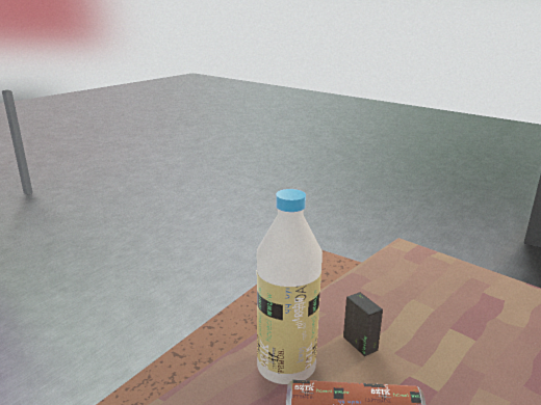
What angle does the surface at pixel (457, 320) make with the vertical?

90°

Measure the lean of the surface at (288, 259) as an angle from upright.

27°

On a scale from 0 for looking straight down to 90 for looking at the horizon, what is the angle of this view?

67°

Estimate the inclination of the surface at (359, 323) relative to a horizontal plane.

90°

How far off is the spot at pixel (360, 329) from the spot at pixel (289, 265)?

15.9 centimeters

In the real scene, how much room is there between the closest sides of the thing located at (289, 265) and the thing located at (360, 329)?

5.2 centimeters

